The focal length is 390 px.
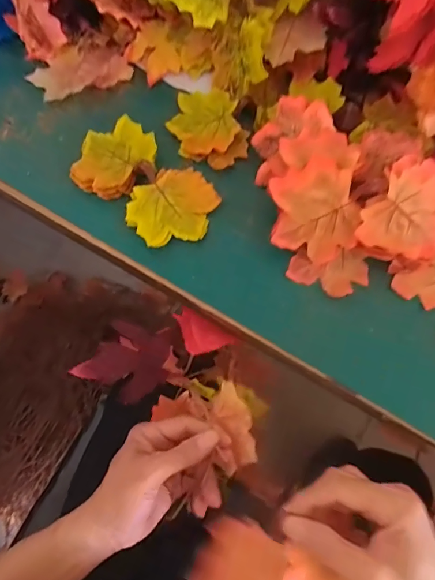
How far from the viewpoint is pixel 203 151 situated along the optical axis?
447 mm

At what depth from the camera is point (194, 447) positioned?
33.1 cm

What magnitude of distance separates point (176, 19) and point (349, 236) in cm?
35.2

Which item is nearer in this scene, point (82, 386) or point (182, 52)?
point (182, 52)

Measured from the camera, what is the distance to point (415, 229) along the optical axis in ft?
1.219

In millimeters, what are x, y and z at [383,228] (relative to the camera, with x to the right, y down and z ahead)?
(156, -57, 369)

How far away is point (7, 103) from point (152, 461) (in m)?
0.445

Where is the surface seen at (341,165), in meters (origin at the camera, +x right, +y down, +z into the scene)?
(0.116, -0.117, 0.369)

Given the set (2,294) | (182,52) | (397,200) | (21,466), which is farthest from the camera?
(2,294)

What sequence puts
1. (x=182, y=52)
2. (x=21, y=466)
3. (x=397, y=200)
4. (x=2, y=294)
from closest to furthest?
1. (x=397, y=200)
2. (x=182, y=52)
3. (x=21, y=466)
4. (x=2, y=294)

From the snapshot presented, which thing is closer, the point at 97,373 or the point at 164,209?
the point at 97,373

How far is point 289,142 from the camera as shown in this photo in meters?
0.384

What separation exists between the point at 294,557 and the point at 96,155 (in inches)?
16.47

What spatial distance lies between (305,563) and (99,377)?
231 millimetres

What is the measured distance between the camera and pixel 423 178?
1.189 feet

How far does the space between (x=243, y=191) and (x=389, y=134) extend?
0.527 feet

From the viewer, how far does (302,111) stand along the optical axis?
40.6cm

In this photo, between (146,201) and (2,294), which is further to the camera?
(2,294)

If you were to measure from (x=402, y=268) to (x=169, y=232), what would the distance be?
238mm

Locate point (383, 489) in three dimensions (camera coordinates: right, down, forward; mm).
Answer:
(117, 140, 274)

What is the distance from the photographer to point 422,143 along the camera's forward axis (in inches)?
16.39

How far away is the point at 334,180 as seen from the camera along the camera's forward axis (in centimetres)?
37.0

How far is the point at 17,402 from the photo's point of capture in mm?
885
